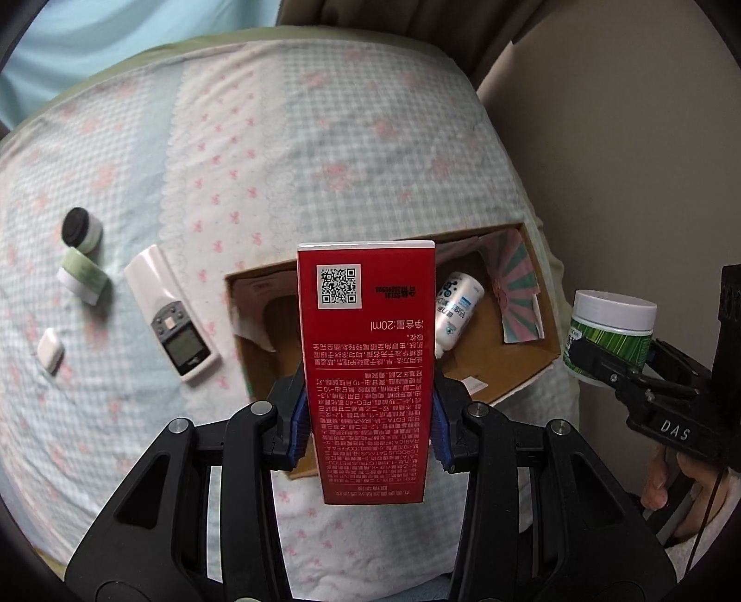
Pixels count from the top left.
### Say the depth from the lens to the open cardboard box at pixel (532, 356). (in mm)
284

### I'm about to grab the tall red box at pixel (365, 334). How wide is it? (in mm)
41

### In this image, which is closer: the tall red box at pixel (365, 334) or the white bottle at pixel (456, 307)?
tall red box

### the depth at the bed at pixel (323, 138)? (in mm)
353

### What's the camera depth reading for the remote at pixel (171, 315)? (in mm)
260

